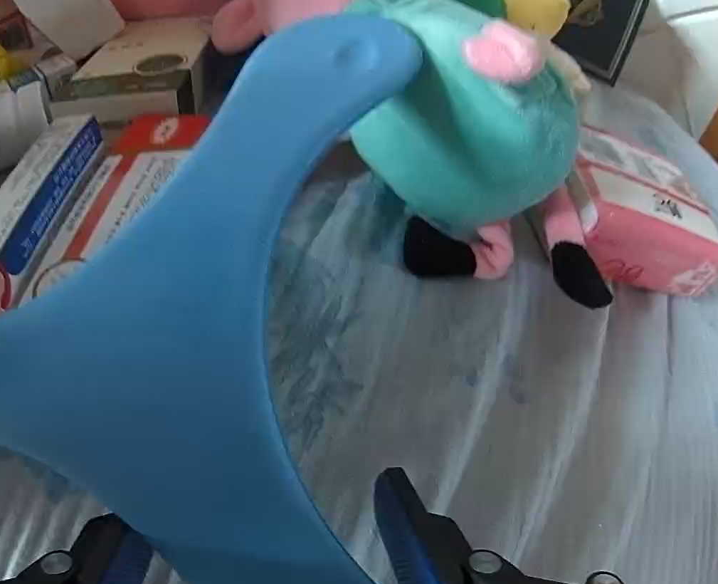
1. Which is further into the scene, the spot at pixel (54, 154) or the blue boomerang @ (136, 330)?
the spot at pixel (54, 154)
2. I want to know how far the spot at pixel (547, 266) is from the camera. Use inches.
around 8 inches
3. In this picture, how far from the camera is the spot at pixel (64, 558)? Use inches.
around 2 inches
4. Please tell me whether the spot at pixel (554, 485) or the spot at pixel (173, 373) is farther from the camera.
the spot at pixel (554, 485)
